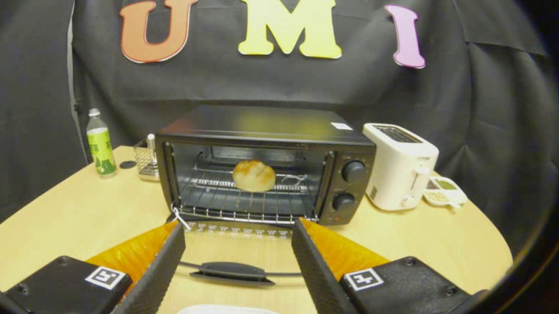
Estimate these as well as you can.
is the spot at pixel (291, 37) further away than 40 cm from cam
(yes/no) yes
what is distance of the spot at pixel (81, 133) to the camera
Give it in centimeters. It's roughly 61.2 cm from the lens.
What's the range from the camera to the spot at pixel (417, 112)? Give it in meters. Approximately 0.761 m.
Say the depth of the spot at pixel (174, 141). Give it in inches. Roughly 11.2 in.
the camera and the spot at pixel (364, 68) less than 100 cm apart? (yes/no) yes
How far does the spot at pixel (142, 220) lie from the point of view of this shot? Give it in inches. It's 13.2 in away.
